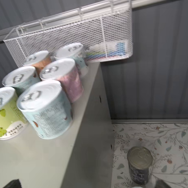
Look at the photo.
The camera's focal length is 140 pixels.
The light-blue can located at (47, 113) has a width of 6.8 centimetres.
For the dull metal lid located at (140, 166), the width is 7.3 centimetres.
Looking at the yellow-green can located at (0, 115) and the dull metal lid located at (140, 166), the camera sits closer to the yellow-green can.
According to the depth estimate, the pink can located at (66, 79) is 25.3 centimetres from the camera.
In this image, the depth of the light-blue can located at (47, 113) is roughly 20.0 centimetres.
